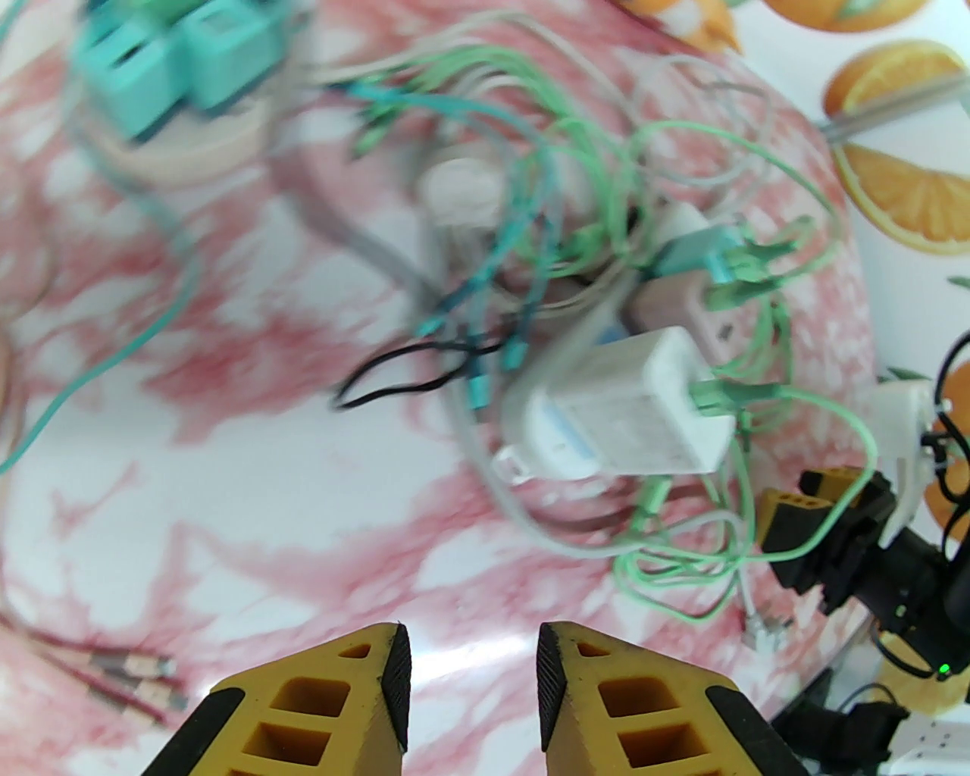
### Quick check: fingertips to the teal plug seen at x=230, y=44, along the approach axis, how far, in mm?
That'd be 97 mm.

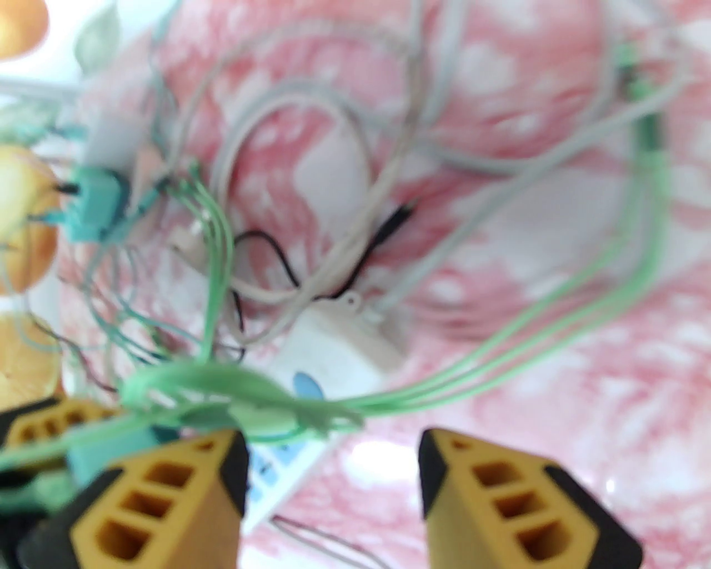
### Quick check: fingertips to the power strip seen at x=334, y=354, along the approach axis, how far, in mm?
That'd be 70 mm.

